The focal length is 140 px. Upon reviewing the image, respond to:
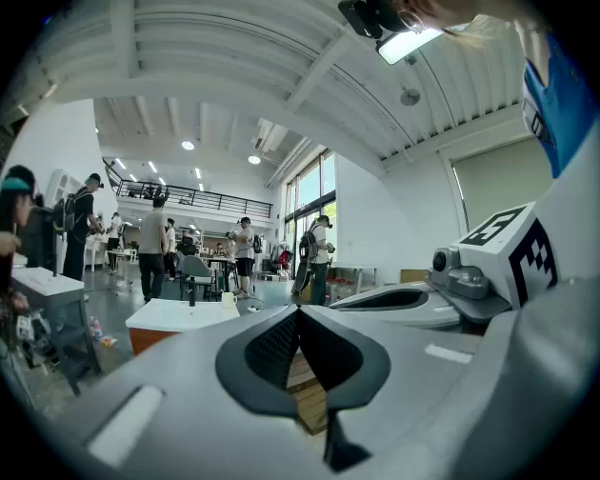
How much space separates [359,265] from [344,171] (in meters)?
2.214

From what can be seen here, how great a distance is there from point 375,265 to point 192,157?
8.012 metres

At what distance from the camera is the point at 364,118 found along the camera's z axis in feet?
4.644

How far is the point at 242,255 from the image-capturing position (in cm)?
275.8

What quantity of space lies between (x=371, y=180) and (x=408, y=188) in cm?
77.4

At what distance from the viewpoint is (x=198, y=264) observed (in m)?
1.659

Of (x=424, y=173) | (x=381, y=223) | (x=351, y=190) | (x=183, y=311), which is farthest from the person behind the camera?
(x=351, y=190)

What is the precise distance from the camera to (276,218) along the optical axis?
257.07 inches

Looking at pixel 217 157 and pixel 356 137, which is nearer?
pixel 356 137

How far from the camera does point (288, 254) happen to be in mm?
5163

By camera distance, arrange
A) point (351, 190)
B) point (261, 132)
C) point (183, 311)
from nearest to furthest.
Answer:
point (183, 311) < point (351, 190) < point (261, 132)

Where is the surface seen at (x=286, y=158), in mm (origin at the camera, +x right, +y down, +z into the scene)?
(-548, -3251, 5214)

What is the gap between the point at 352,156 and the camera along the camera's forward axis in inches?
75.65

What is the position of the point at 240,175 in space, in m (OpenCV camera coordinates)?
(-2.912, -3.138, 6.326)

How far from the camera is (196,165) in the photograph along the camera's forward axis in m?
5.235

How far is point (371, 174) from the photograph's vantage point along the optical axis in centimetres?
251.5

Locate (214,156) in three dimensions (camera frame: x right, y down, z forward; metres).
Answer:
(-4.038, -3.927, 5.572)

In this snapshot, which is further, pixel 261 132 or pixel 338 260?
pixel 261 132

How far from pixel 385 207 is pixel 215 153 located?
23.952 feet

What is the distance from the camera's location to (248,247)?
9.080 ft

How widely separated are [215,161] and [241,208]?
262.0 cm

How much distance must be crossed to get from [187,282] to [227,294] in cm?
140.0

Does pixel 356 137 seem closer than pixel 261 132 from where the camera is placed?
Yes
